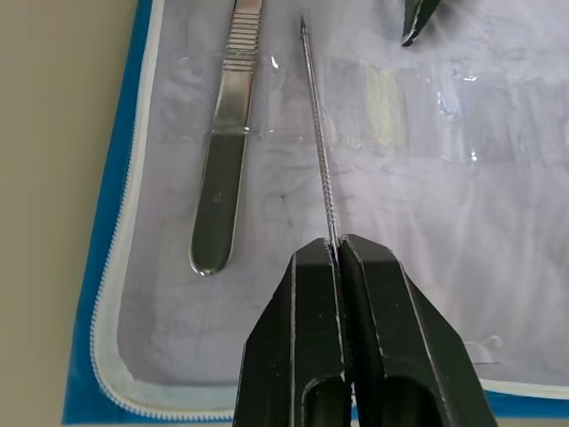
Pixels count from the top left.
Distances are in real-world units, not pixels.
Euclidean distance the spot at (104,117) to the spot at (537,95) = 14.2 centimeters
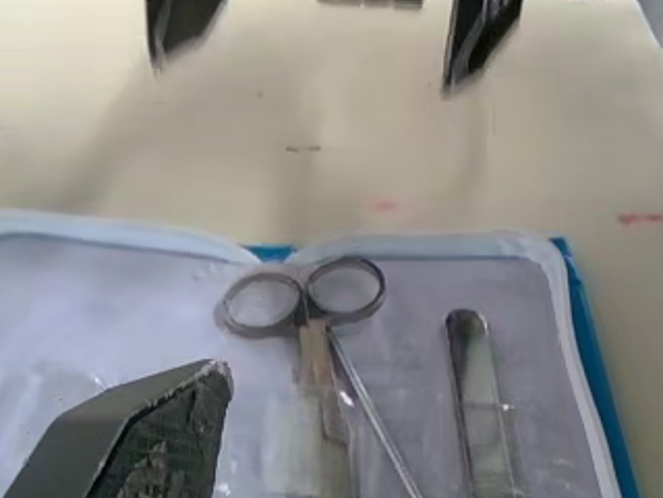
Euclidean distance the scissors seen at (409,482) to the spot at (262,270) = 8.5 centimeters
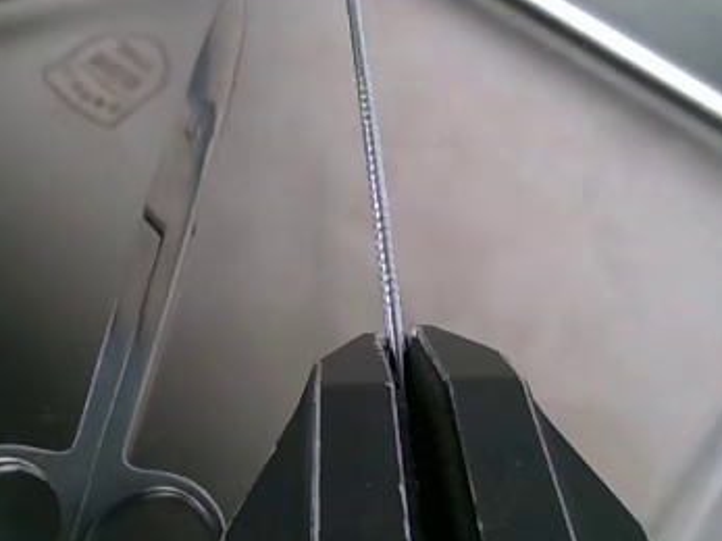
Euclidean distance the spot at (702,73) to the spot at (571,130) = 3.2 centimeters
